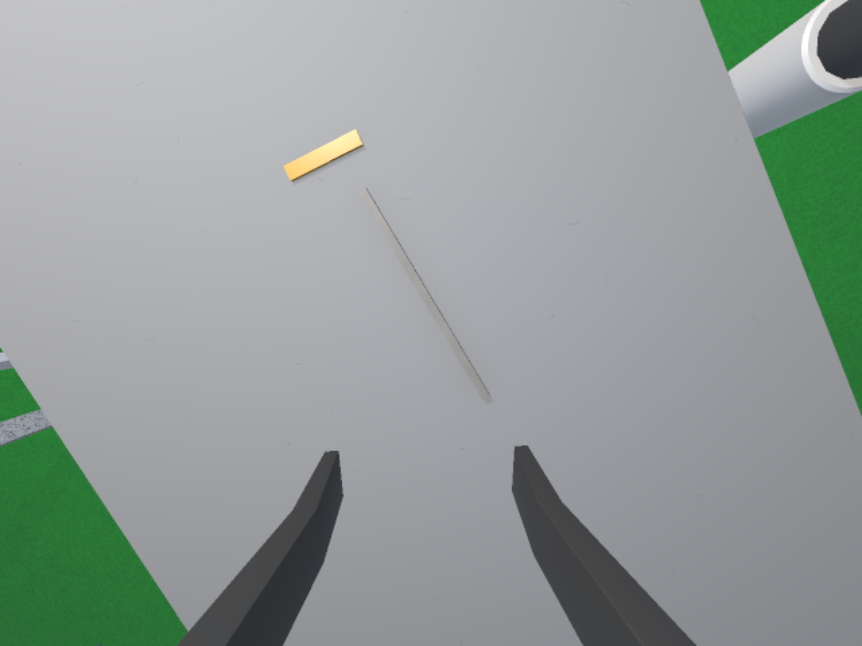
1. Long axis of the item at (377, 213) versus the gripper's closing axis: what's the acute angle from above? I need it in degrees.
around 60 deg
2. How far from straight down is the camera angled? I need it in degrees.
around 9 deg
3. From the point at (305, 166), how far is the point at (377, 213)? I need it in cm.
around 9.5 centimeters
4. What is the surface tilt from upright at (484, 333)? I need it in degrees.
around 90 deg
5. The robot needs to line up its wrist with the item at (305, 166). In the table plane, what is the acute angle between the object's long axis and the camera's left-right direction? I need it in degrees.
around 24 deg
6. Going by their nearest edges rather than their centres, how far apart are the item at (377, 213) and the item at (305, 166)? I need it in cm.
around 4.1 centimeters
